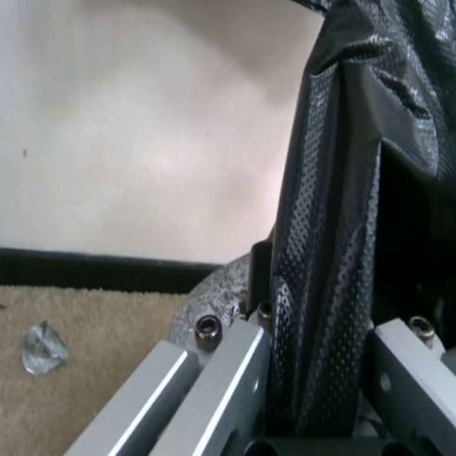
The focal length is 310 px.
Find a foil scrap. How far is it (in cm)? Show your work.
Location: (42, 348)
Endpoints: (30, 327), (52, 370)
Apparent size = √((52 − 30)² + (370 − 327)²) = 48 px
True size ≈ 6.1 cm
Depth = focal length × true size ÷ apparent size = 310 × 6.1 ÷ 48 = 39.4 cm
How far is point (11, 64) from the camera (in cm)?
31.3
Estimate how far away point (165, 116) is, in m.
0.380
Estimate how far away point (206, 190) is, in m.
0.442
